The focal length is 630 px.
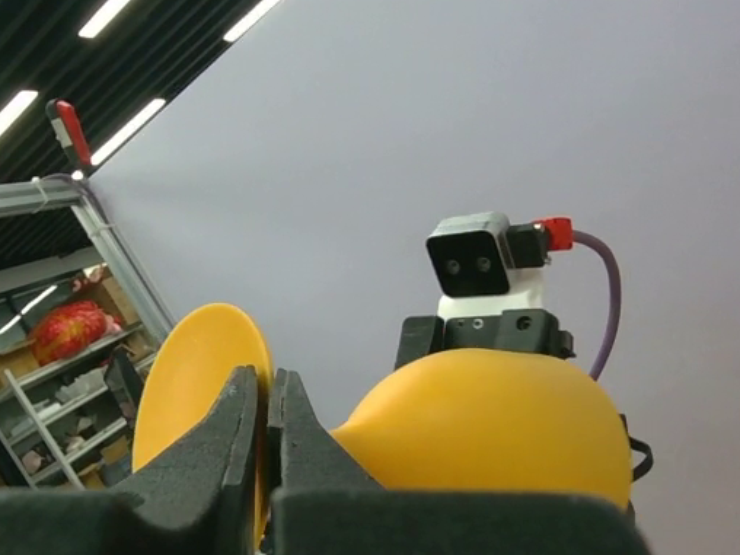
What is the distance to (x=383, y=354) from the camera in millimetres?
804

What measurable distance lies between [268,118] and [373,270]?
22.9 centimetres

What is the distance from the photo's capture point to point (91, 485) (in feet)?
14.095

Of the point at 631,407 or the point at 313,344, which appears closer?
the point at 631,407

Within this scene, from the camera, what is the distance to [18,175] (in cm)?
342.5

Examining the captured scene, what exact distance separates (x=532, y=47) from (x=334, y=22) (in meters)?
0.220

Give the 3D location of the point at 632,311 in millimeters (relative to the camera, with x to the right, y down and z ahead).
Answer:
(281, 37, 713)

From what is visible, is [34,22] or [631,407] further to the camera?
[34,22]

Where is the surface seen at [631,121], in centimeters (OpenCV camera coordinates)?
(26.1, -15.7, 67.3)

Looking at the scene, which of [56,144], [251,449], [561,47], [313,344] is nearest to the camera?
[251,449]

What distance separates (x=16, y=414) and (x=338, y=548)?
16.078 feet

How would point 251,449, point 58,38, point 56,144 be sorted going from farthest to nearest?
point 56,144 → point 58,38 → point 251,449

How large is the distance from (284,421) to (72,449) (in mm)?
4865

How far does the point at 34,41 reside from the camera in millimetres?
2482

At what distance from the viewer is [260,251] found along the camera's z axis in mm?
819

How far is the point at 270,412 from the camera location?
0.370ft

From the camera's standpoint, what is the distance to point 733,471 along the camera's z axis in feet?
2.371

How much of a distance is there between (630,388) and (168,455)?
0.726m

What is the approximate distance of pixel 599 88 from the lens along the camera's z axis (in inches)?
26.48

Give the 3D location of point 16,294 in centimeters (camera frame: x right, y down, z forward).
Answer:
(-275.2, 13.4, 457.4)

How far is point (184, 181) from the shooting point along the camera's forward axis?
0.827m

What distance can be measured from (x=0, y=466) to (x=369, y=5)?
452.0 centimetres

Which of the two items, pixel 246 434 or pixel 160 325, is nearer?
pixel 246 434
